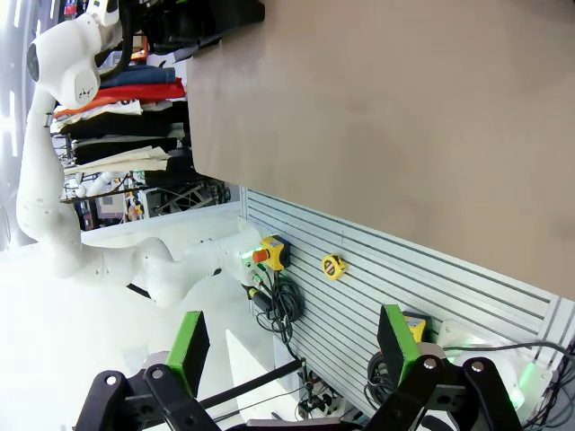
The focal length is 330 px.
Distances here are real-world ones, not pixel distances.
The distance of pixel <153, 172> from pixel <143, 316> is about 55.1 inches.
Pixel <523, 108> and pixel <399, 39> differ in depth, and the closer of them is pixel <523, 108>.
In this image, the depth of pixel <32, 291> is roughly 48.2 inches.
